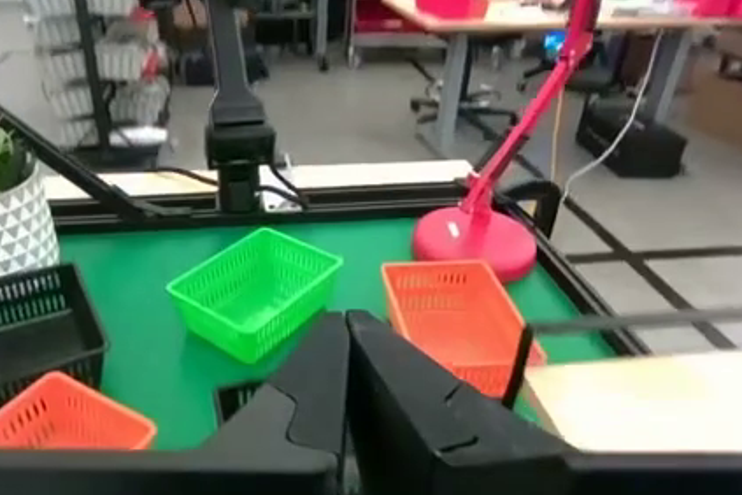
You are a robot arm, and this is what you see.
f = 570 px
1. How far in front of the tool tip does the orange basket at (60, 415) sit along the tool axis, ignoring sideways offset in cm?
28
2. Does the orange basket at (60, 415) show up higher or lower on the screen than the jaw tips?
lower
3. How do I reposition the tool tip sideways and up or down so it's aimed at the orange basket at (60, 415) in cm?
left by 19 and down by 23
